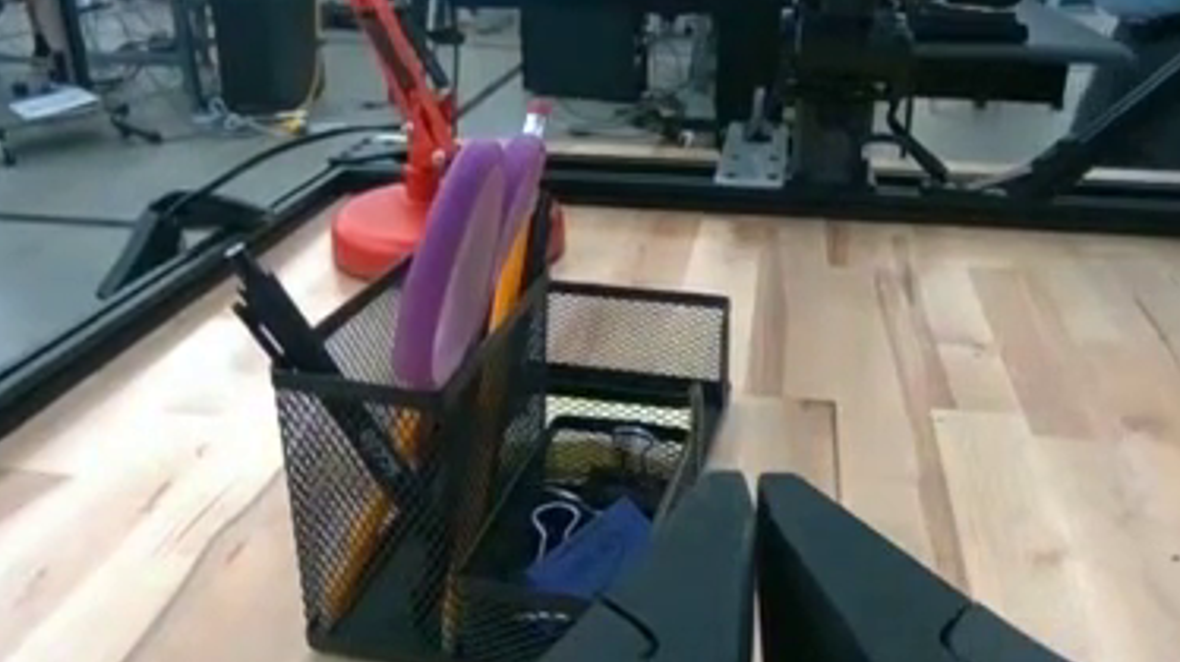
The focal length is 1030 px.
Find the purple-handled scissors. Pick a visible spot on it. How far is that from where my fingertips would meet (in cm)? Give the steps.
Where the fingertips would meet: pixel (756, 521), depth: about 11.0 cm
Purple-handled scissors: pixel (471, 263), depth: about 25.9 cm
Forward = object depth - fingertip depth = 25.9 - 11.0 = 14.9 cm
Right of the fingertips: about -5.8 cm
Down from the fingertips: about -3.9 cm
Total distance = sqrt(forward^2 + right^2 + down^2) = sqrt(14.9^2 + (-5.8)^2 + (-3.9)^2) = 16.5 cm
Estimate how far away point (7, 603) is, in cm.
35.7
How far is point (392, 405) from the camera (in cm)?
27.2
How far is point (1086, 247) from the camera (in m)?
0.676
